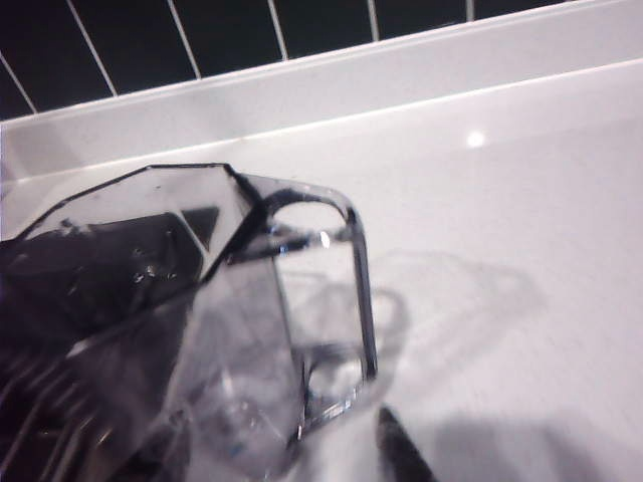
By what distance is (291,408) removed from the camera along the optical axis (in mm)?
192

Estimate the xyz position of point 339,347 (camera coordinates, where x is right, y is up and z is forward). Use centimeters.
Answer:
(0.5, -5.1, 21.3)

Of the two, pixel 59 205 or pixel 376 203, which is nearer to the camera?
pixel 376 203

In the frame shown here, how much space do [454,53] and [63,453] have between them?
1.227 feet

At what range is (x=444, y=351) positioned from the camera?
0.655ft

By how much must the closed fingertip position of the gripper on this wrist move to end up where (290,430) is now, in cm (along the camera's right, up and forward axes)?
(-0.6, -4.0, 8.9)

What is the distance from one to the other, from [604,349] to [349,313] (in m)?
0.110

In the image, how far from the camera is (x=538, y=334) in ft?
0.647

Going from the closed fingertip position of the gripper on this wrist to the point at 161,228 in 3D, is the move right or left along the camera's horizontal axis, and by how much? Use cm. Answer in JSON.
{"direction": "left", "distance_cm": 10.8}

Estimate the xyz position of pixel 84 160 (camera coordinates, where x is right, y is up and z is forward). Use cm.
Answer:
(-22.7, 7.4, 42.9)

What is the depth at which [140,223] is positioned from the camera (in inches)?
13.08

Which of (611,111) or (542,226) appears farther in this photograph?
(611,111)

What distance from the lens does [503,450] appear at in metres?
0.163

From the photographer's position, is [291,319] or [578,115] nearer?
[291,319]

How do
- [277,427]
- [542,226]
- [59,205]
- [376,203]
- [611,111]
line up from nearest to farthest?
[277,427]
[542,226]
[376,203]
[611,111]
[59,205]

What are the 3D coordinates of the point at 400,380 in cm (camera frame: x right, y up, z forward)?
(3.1, -5.9, 19.3)

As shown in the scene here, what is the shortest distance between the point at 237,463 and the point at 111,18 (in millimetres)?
355

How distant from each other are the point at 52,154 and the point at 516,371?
429 mm

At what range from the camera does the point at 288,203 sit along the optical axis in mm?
314

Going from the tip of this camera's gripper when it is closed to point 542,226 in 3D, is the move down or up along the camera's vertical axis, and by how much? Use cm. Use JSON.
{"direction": "up", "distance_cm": 4.4}

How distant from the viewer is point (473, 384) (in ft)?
0.608

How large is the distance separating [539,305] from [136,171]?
348 mm

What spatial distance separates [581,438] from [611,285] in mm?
80

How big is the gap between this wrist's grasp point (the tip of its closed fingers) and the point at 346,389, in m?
0.104

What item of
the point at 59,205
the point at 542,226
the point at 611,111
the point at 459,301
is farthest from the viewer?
the point at 59,205

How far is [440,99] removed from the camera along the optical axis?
400 millimetres

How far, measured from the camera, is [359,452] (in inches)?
6.79
